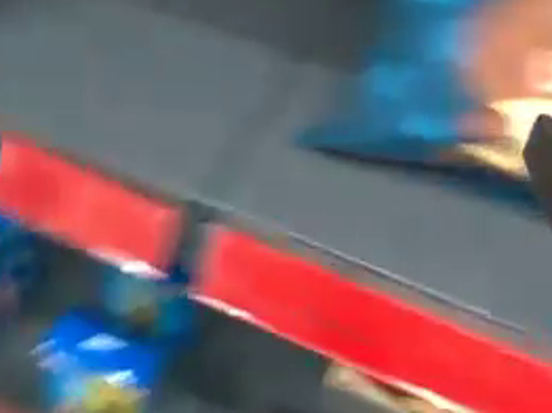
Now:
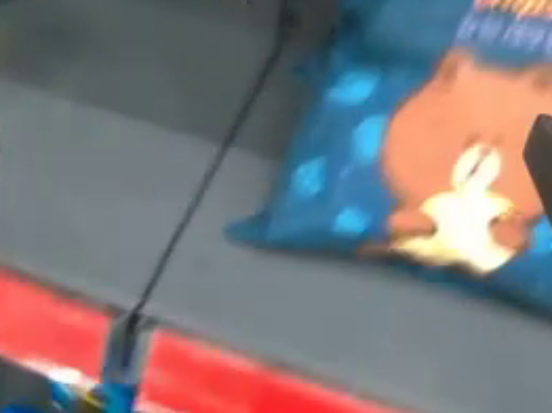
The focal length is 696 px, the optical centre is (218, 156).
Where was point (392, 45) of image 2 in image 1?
out of view
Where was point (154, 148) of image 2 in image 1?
[226, 55]
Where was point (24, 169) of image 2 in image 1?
[98, 67]
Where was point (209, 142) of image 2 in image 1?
[281, 52]
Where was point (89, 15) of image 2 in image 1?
out of view
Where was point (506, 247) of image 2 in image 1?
out of view
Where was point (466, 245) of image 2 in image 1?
hidden
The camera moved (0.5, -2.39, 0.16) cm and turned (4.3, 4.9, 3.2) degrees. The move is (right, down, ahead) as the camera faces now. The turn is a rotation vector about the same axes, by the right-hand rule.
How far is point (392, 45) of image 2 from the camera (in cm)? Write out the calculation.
Same point in image 1: out of view, so can't triangulate
Estimated depth ≈ 30.7 cm
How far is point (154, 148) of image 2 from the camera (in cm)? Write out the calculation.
Same point in image 1: (226, 55)
Lens distortion: small
Without the rotation = (226, 55) rotated by (-4.3, -4.9, -3.2) degrees = (162, 109)
Disparity in y = 109 − 148 = -39 px
Pixels from centre = 109 − 156 = -47 px
Depth = (focal length × move down − pixels from centre × move ahead) ÷ disparity = (696 × (-2.39) − (-47) × 0.16) ÷ (-39) = (-1663.44 − (-7.52)) ÷ (-39) = -1655.92 ÷ (-39) = 42.5 cm
